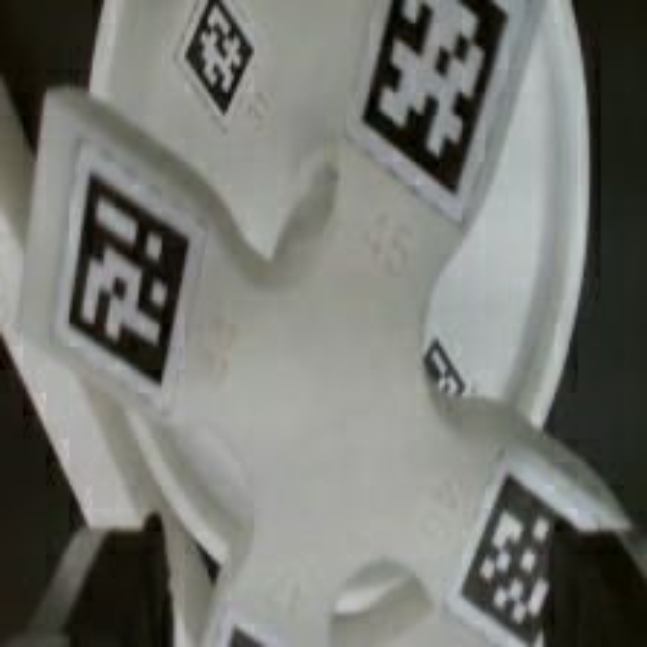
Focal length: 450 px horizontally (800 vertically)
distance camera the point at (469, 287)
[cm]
around 21 cm
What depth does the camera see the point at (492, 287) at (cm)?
around 20 cm
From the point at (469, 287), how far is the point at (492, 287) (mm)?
around 10 mm
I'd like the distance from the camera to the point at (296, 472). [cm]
around 10 cm
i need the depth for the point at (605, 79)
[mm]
around 191 mm
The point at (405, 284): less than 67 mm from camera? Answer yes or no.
no
